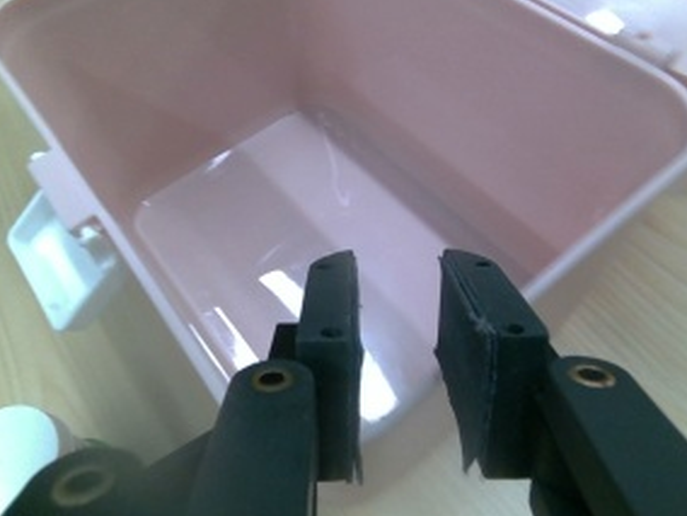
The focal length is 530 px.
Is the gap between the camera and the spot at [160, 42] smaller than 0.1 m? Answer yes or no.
no

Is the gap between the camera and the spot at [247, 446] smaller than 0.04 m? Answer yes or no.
no

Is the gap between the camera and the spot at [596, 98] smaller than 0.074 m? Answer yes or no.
no

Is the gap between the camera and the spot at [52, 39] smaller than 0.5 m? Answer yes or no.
yes

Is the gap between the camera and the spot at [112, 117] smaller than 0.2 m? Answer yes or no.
no

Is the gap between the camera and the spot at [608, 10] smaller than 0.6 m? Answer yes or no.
yes

